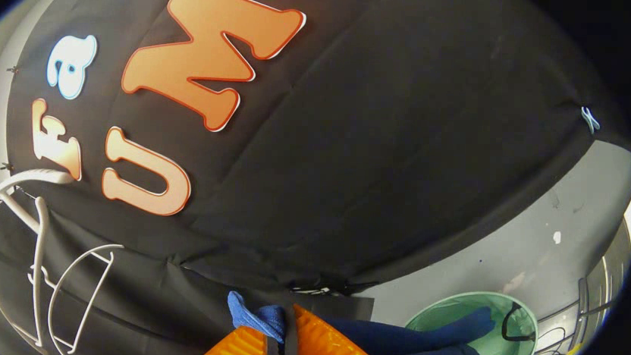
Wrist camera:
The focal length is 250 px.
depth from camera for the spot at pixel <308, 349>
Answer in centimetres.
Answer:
Around 7.8 centimetres.
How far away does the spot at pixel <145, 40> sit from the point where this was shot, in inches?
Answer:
14.8 inches or so.
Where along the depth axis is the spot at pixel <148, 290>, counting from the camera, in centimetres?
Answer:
Its depth is about 67.6 centimetres.
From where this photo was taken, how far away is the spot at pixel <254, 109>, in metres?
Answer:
I'd say 0.530 metres.
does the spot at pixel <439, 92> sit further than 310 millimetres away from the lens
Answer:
yes
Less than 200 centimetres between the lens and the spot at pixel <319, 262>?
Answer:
yes
